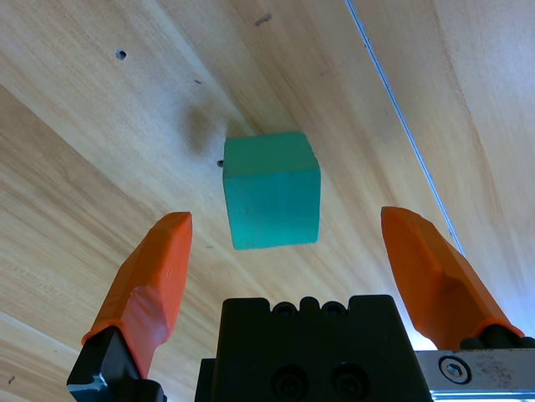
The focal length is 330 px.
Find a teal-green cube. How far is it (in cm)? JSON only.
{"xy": [272, 177], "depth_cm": 13.4}
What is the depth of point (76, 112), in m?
0.154
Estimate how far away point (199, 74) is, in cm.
14.9
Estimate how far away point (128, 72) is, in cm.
14.6
